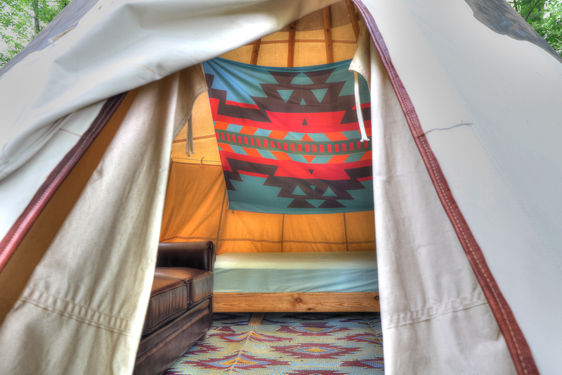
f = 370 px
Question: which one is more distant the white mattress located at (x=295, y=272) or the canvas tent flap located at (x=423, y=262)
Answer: the white mattress

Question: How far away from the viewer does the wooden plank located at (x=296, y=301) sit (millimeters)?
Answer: roughly 3209 millimeters

